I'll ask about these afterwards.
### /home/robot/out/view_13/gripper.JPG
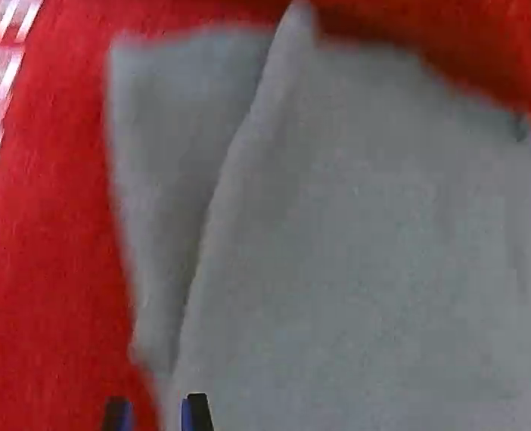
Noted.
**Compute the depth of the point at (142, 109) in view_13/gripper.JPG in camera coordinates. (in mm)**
202 mm

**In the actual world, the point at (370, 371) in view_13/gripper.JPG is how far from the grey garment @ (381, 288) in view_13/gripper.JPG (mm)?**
37 mm

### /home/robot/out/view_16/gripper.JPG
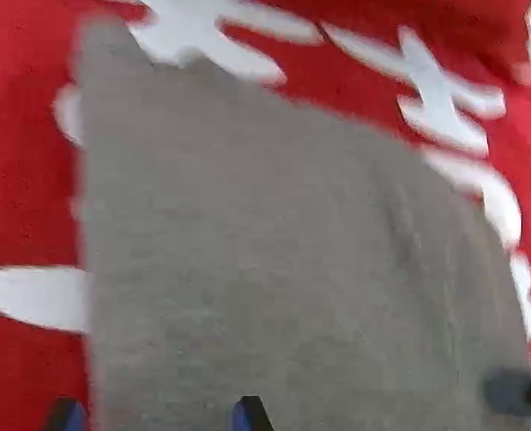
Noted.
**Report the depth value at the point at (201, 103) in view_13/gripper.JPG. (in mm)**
216 mm

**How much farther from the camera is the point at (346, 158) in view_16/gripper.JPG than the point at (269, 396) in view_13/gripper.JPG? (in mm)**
44 mm

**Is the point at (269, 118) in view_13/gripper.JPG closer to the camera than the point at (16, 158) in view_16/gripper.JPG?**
nope

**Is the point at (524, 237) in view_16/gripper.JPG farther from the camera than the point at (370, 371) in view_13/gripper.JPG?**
yep

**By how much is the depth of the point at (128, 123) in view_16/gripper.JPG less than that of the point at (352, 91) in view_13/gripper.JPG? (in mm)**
88 mm

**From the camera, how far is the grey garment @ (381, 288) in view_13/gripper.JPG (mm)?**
204 mm

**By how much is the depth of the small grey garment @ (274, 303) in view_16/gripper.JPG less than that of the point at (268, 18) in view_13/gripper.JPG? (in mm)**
117 mm

